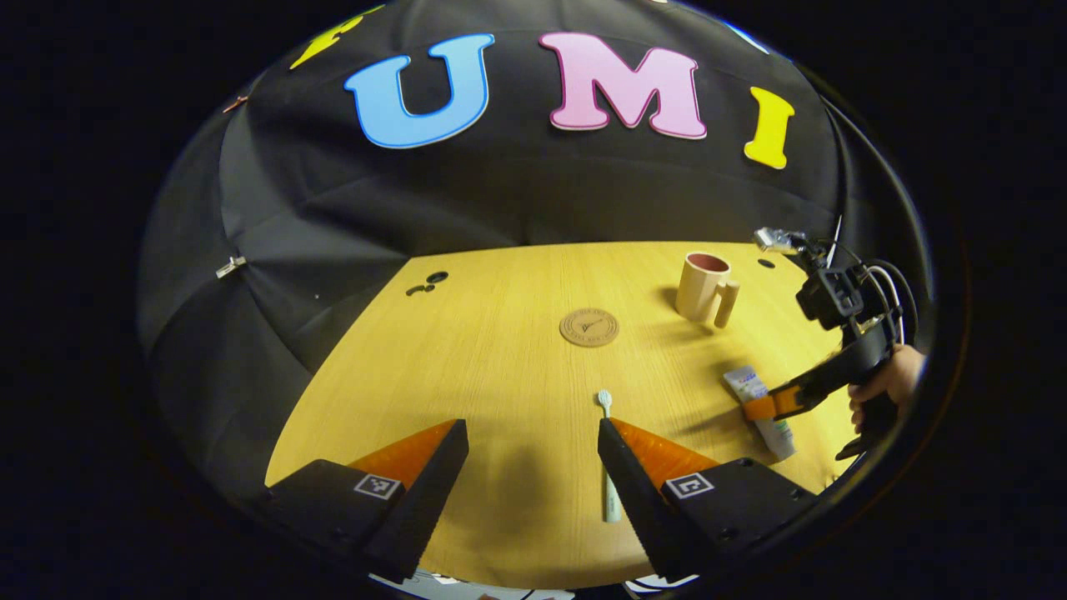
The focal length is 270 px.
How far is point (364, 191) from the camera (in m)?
0.478
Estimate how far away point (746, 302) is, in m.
0.396
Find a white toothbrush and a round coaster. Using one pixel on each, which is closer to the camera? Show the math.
White toothbrush: pixel (609, 502), depth: about 16.9 cm
Round coaster: pixel (587, 326), depth: about 39.2 cm
Depths: 16.9 < 39.2
Closer to the camera: white toothbrush
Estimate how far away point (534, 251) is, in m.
0.645
